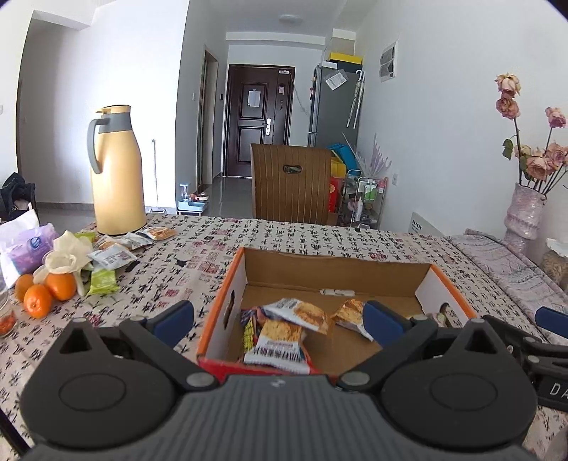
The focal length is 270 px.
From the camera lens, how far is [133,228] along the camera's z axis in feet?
1.891

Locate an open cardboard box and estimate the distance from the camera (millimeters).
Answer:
(440, 279), 364 millimeters

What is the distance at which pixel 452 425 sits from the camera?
0.036 metres

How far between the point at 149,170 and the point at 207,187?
4.273 feet

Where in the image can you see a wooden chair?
(291,182)

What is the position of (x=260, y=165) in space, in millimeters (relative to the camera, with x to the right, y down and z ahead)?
(-83, -322, 1150)

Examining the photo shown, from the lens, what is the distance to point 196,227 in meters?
0.641

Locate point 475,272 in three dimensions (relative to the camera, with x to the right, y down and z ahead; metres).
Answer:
(0.485, 0.086, 0.523)

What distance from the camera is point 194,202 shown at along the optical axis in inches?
109.09

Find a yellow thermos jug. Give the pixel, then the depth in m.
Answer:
[115, 174], 0.509 m

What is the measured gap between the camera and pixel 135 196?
56.7 cm

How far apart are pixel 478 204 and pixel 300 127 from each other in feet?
12.947

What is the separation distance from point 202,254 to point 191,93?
113.77 inches

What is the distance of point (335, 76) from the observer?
2.571 meters

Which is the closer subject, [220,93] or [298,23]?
[298,23]

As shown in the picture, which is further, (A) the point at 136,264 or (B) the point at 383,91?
(B) the point at 383,91

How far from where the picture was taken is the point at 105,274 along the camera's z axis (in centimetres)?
37.5

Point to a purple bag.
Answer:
[30, 248]

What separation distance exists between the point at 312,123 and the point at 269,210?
2.073 meters

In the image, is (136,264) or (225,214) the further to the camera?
(225,214)

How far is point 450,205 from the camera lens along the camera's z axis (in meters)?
1.156
